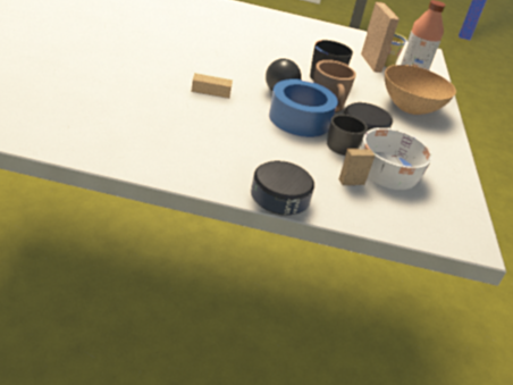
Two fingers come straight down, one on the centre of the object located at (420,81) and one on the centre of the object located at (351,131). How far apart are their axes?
24cm.
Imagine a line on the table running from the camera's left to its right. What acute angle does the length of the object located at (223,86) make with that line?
2°.
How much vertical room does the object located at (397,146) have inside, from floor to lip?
4cm.
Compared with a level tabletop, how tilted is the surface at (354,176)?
90°.
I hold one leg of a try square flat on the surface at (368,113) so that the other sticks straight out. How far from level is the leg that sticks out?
90°.
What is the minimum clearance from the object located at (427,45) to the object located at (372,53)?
3cm.
